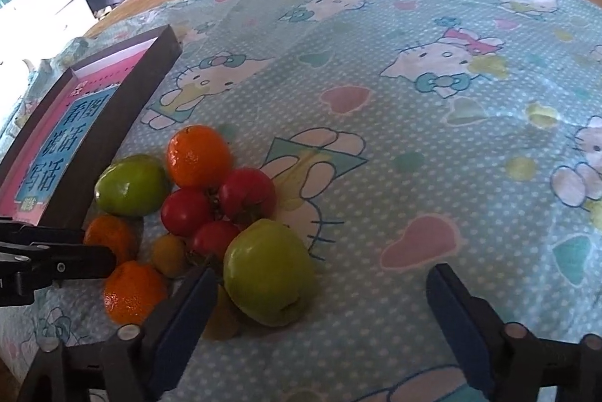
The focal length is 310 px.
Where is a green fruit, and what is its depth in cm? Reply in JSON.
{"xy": [269, 275], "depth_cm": 11.6}
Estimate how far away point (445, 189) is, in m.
0.151
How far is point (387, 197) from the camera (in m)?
0.156
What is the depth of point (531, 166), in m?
0.146
